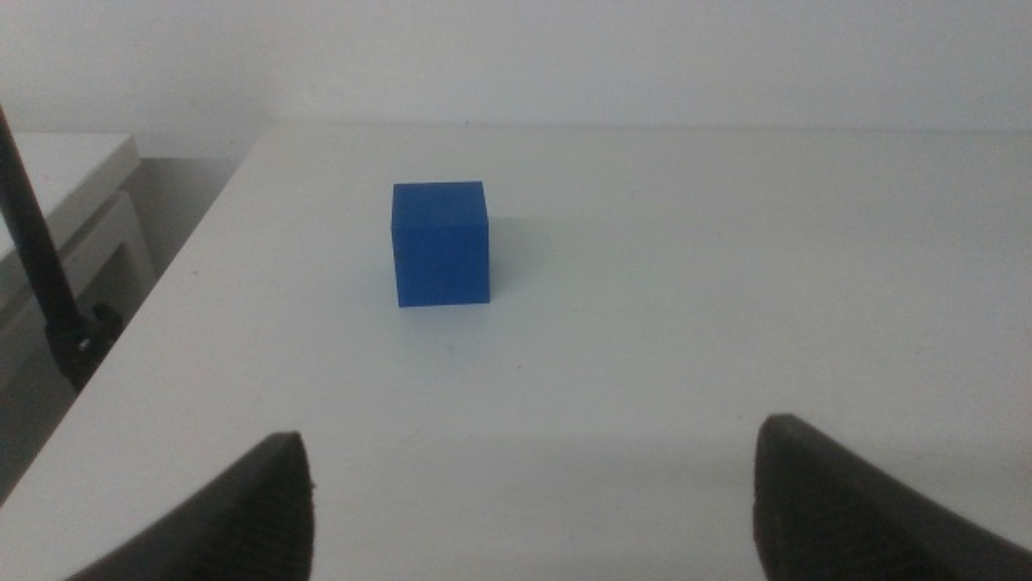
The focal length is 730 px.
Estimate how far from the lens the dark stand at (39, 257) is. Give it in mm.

Approximately 432 mm.

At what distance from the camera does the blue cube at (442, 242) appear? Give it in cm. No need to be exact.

The blue cube at (442, 242) sits about 38 cm away.

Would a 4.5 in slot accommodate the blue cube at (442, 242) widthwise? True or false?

True.

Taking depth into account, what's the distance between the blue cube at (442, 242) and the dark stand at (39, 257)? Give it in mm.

I get 249 mm.

